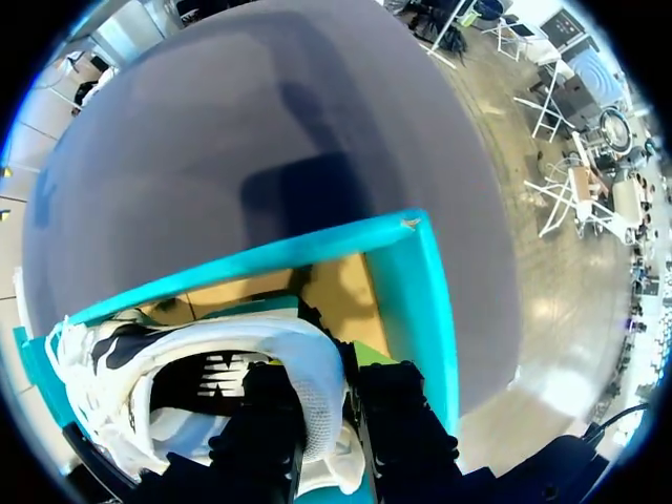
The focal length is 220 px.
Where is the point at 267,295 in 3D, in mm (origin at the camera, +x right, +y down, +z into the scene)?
(-72, 41, 228)

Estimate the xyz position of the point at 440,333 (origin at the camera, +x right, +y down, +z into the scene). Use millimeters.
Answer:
(56, 40, 103)

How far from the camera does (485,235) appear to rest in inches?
9.98

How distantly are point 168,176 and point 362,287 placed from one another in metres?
0.288

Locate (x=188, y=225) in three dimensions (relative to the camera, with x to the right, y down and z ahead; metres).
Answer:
(-0.176, -0.038, 0.225)

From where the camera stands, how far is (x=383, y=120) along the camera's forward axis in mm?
243

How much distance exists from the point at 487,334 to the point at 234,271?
0.333 metres

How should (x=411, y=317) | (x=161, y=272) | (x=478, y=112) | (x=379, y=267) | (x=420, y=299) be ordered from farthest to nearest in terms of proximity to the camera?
(x=478, y=112) > (x=161, y=272) > (x=379, y=267) > (x=411, y=317) > (x=420, y=299)

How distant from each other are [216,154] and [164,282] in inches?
8.02

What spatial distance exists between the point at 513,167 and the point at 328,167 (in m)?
1.668

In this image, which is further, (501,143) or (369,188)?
(501,143)

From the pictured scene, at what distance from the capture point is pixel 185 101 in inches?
8.71

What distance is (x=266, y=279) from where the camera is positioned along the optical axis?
227 millimetres

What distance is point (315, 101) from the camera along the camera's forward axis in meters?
0.236

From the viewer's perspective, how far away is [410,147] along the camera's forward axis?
24.5 cm

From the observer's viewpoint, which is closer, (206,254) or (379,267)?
(379,267)

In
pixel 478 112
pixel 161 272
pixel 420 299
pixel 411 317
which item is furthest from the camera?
pixel 478 112

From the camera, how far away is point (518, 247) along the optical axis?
43.89 inches

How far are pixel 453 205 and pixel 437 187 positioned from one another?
1.21 inches

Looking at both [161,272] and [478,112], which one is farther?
[478,112]

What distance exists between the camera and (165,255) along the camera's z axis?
0.222m

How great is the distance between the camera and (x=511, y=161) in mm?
1116

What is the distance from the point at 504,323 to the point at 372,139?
330mm
